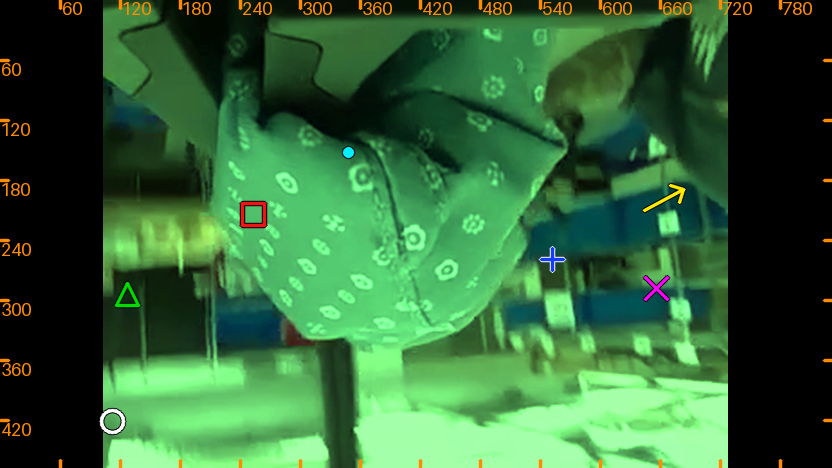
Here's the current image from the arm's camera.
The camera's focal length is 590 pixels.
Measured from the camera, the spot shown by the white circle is 3.94 m away.
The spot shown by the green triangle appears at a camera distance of 3.63 m.
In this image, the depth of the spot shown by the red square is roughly 0.09 m.
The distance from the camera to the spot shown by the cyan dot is 0.08 m.
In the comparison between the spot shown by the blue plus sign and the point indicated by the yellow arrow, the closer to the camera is the point indicated by the yellow arrow.
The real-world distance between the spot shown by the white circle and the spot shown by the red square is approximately 4.65 m.
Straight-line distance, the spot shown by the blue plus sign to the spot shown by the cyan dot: 4.37 m.
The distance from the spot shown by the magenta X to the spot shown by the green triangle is 3.30 m.
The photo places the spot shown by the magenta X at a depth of 3.68 m.
